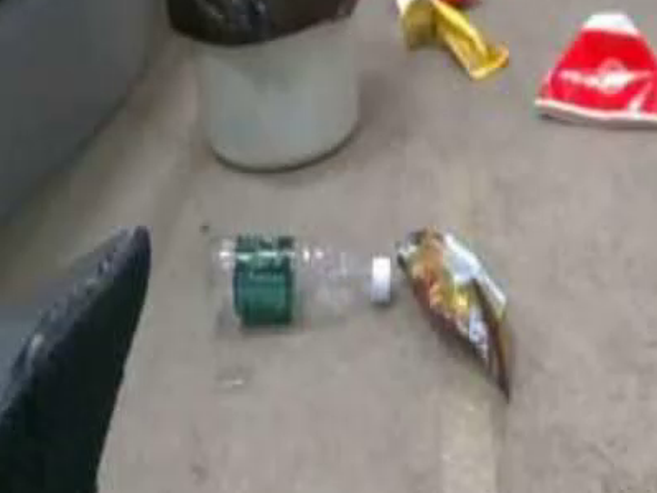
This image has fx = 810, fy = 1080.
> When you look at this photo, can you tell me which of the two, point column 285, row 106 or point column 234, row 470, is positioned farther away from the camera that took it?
Checking point column 285, row 106 against point column 234, row 470, the farther from the camera turns out to be point column 285, row 106.
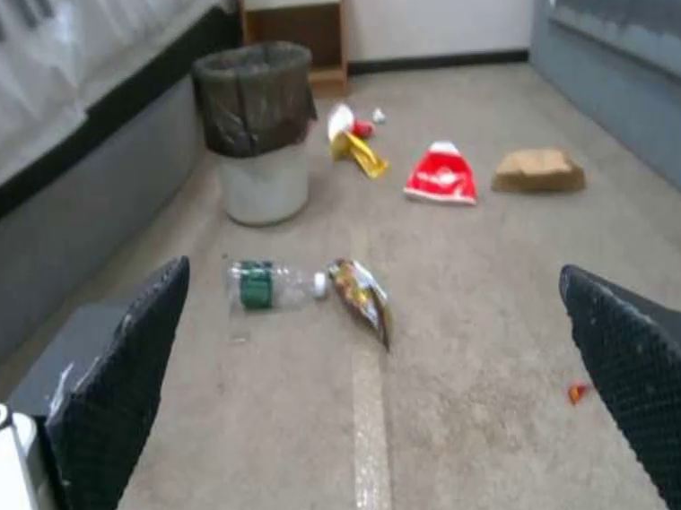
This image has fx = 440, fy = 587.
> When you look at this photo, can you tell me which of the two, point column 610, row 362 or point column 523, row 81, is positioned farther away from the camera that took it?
Checking point column 610, row 362 against point column 523, row 81, the farther from the camera turns out to be point column 523, row 81.
